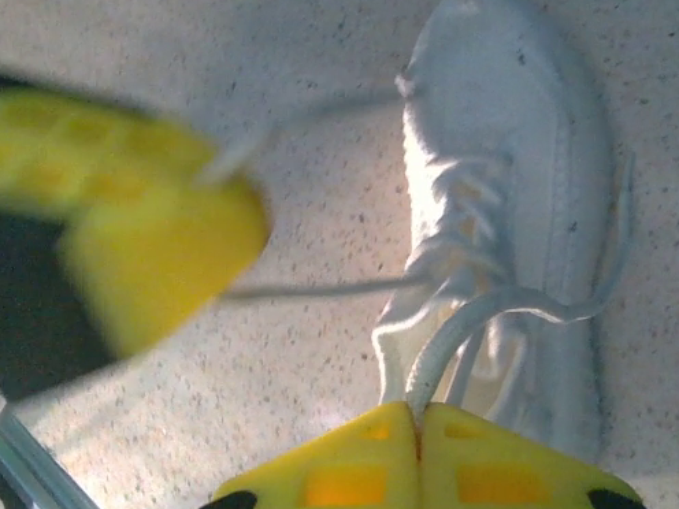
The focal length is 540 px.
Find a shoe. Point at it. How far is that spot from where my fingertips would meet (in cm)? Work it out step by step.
Where the fingertips would meet: at (420, 432), depth ≈ 9.3 cm
Shoe: at (509, 160), depth ≈ 22.7 cm
Ahead = object depth − fingertip depth = 22.7 − 9.3 = 13.4 cm
Right of the fingertips ≈ 4.0 cm
Down from the fingertips ≈ -6.6 cm
Total distance = √(ahead² + right² + down²) = √(13.4² + 4.0² + (-6.6)²) = 15.5 cm
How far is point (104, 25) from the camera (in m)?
0.419
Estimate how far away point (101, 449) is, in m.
0.366
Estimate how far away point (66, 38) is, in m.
0.439
